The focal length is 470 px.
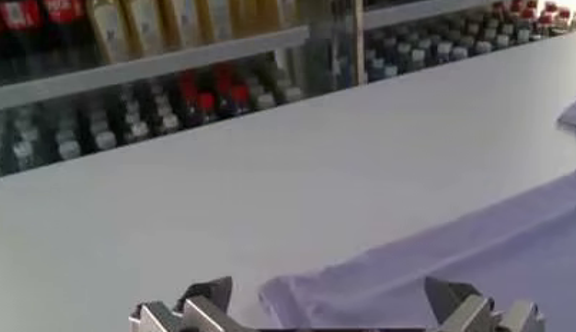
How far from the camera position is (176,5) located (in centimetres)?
93.9

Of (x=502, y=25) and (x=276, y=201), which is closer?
(x=276, y=201)

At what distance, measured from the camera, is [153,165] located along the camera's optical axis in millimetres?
449

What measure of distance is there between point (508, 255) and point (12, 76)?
35.78 inches

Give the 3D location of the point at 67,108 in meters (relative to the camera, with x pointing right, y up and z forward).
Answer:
(-0.523, 0.137, 1.135)

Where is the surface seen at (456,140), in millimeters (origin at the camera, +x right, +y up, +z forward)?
(158, 23, 438)

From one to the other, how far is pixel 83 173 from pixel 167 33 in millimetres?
594

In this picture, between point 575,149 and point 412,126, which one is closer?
point 575,149

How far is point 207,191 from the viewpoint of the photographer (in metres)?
0.404

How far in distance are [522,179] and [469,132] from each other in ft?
0.279

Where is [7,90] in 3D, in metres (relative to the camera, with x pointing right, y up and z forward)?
(-0.513, 0.137, 0.875)

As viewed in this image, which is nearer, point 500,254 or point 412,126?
point 500,254

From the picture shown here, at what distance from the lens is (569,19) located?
1314mm

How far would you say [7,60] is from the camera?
2.897 ft

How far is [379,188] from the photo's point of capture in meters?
0.386

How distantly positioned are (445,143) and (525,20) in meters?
1.129

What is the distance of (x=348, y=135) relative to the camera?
18.26 inches

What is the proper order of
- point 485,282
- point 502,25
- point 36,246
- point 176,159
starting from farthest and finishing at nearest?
point 502,25
point 176,159
point 36,246
point 485,282

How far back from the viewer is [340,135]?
1.526ft

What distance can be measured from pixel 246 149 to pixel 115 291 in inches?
7.43

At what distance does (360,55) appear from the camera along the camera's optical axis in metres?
0.983

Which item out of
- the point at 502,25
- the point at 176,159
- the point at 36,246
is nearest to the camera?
the point at 36,246

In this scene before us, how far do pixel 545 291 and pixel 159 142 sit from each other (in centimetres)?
36.8
